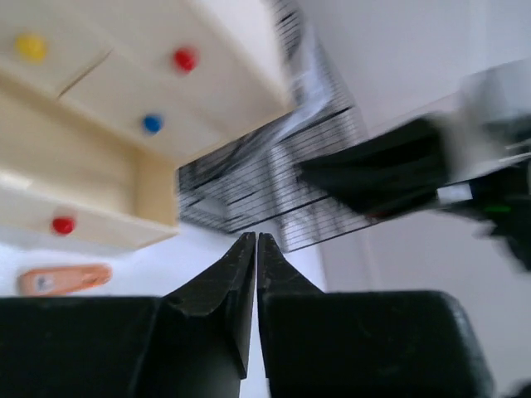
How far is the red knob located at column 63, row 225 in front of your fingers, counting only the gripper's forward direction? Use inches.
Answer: 3.5 in
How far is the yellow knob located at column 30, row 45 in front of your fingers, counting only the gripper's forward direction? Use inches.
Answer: 6.4 in
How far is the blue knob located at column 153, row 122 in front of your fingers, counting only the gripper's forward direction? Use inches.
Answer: 7.4 in
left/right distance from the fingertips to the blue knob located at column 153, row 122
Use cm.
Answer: left 10.8 cm
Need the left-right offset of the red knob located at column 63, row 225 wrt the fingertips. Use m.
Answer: left 0.182 m
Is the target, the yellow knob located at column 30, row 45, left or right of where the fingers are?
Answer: left
